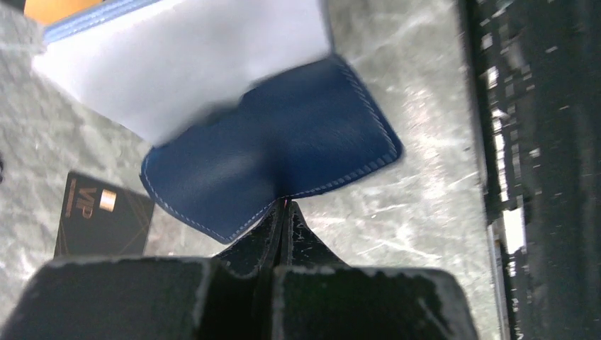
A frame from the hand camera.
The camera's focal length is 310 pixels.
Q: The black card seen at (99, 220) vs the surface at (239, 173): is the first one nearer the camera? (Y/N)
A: N
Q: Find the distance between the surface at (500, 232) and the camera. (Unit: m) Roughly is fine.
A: 0.18 m
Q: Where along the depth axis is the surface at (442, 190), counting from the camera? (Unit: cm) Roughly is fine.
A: 18 cm
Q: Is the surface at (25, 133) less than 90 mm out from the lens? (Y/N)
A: N
